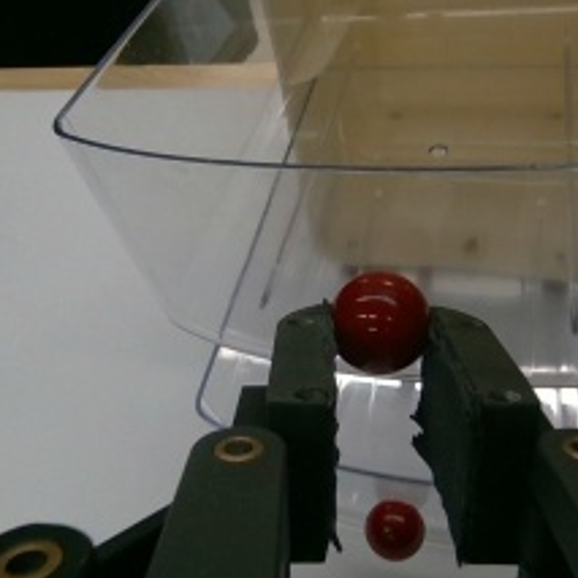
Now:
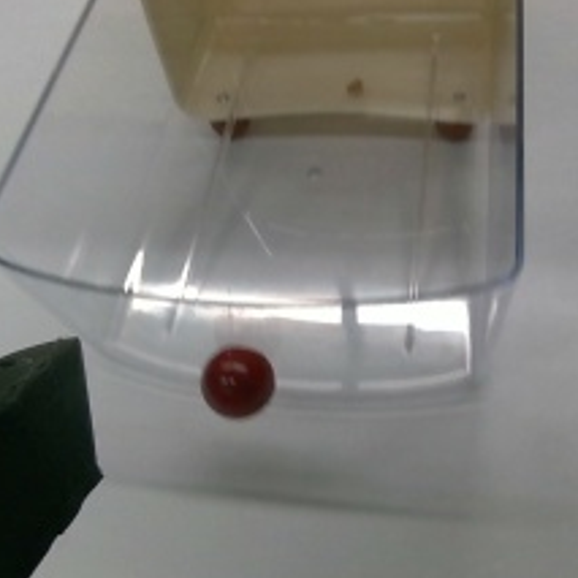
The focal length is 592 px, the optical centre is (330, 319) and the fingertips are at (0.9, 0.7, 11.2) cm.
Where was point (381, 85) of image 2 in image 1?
[493, 243]
